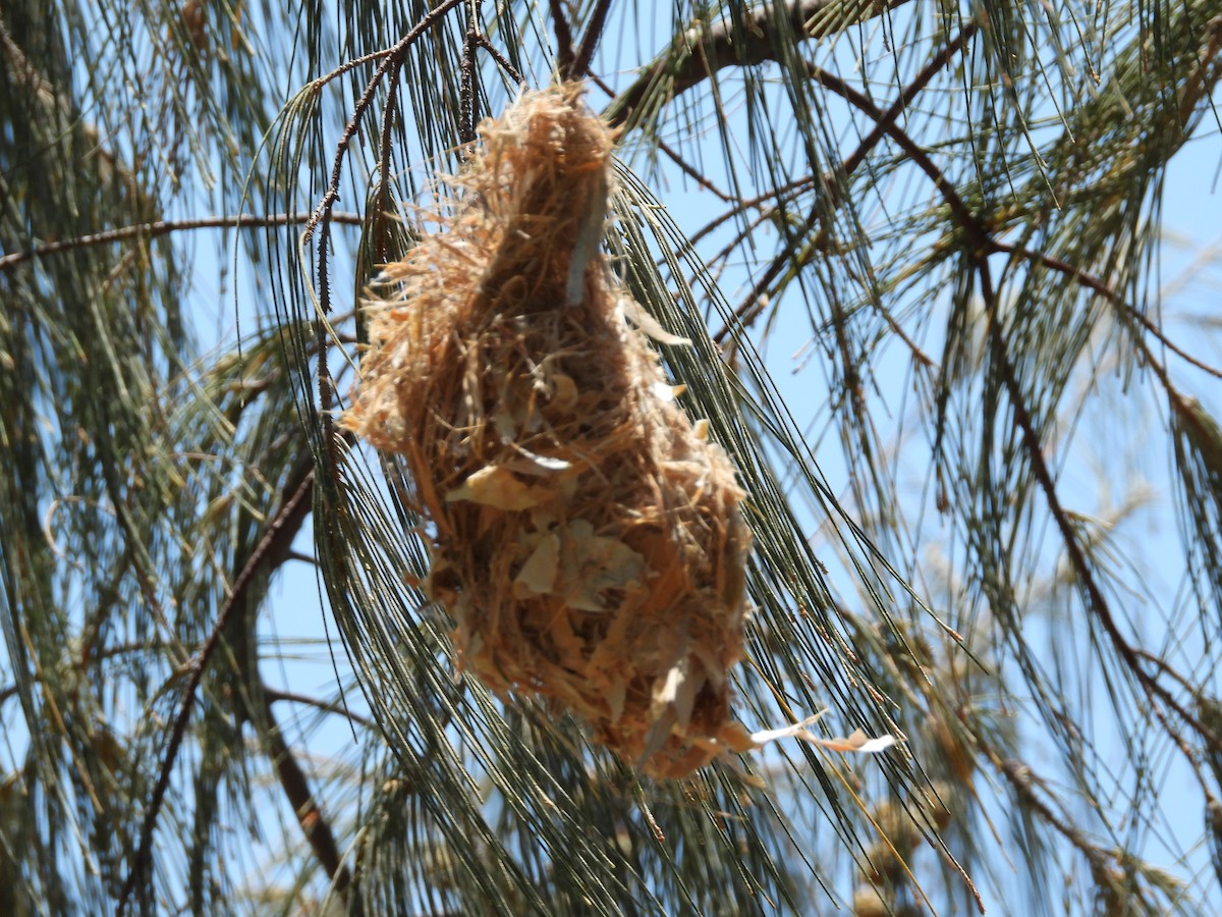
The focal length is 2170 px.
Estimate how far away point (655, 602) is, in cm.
51.1
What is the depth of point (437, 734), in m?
0.625
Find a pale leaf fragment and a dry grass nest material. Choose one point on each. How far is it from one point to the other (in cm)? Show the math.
Pale leaf fragment: pixel (499, 490), depth ~ 50.8 cm
Dry grass nest material: pixel (561, 451), depth ~ 51.4 cm
Difference in the image plane ~ 1.7 cm
Depth difference = 51.4 - 50.8 = 0.6 cm
Distance = sqrt(difference in the image plane**2 + depth difference**2) = sqrt(1.7**2 + 0.6**2) = 1.8 cm
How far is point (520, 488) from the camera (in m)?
0.510
